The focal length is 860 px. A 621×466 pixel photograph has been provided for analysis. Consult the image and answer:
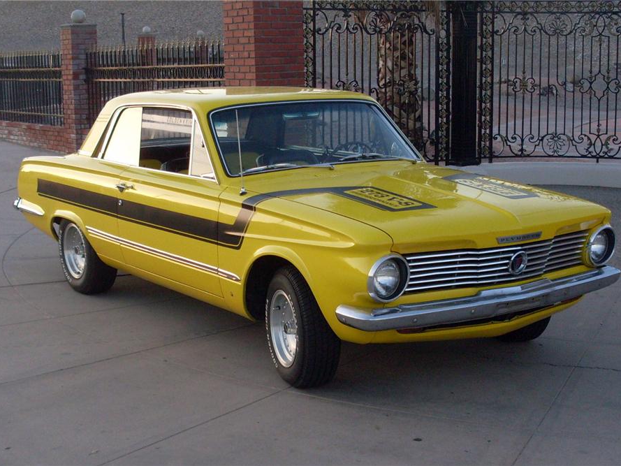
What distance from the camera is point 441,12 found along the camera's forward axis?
38.5 ft

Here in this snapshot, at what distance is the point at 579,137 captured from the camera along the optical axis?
40.6 feet

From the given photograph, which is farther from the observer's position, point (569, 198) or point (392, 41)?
point (392, 41)

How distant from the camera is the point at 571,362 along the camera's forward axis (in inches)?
218

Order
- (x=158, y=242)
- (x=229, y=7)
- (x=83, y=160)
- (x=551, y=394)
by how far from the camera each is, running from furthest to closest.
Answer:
(x=229, y=7) > (x=83, y=160) > (x=158, y=242) > (x=551, y=394)

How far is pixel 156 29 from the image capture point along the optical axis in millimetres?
45032

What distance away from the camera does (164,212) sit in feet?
19.2

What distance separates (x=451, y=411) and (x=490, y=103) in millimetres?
8276

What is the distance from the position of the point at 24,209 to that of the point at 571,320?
4.75 meters

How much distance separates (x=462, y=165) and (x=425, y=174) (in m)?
6.50

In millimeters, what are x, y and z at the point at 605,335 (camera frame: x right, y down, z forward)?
(2093, 729, 6075)

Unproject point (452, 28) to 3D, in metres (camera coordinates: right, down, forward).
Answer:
(1.96, -2.82, 11.85)

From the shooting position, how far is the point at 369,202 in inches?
194

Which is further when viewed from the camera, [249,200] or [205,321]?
[205,321]

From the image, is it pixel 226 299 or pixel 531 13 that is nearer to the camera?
pixel 226 299

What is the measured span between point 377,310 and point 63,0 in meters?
53.1

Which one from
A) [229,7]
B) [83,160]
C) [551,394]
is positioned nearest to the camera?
[551,394]

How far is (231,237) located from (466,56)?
24.6 feet

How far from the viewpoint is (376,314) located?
4.44 meters

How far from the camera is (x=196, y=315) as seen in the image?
6.67 m

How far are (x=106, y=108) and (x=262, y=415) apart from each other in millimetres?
3449

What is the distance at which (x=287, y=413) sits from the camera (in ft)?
15.4

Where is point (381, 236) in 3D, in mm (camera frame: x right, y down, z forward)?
(366, 18, 4417)
